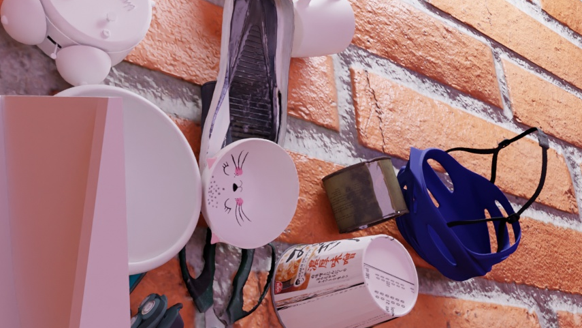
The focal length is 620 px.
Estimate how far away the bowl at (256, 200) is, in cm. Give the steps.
Edge pixels: (250, 138), (250, 249)
True size ≈ 11.7 cm
Size in the image = 249 - 138 = 111 px
Depth = focal length * true size / size in the image = 620 * 11.7 / 111 = 65.4 cm
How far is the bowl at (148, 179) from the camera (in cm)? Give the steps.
Edge pixels: (91, 84), (165, 263)
True size ≈ 17.8 cm
Size in the image = sqrt((165 - 91)^2 + (263 - 84)^2) = 194 px
Depth = focal length * true size / size in the image = 620 * 17.8 / 194 = 56.9 cm
